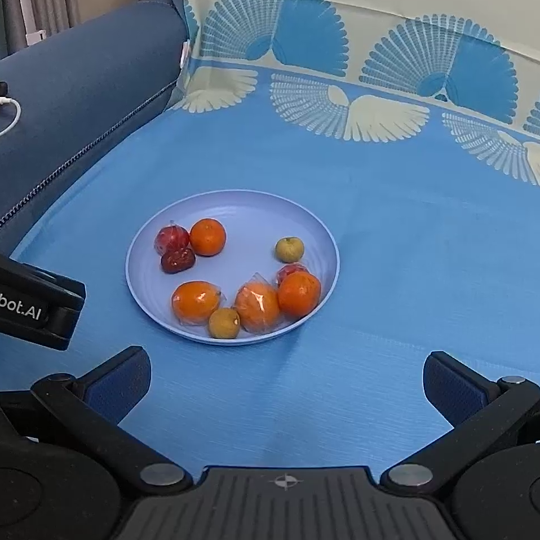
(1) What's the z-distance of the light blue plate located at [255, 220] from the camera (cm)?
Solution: 45.1 centimeters
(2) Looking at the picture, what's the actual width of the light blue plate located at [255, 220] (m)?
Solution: 0.199 meters
